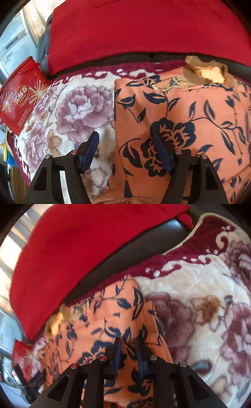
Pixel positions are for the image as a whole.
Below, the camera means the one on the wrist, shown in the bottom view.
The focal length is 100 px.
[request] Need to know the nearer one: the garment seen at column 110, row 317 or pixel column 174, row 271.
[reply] That would be the garment seen at column 110, row 317.
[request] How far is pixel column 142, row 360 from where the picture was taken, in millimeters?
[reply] 78 mm from the camera.
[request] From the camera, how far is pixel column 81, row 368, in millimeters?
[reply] I'd estimate 69 mm.
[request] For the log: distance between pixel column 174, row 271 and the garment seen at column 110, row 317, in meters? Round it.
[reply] About 0.17 m apart.
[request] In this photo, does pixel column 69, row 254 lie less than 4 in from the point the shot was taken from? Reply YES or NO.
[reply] NO.
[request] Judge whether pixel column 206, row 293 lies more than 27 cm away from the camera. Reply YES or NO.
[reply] NO.
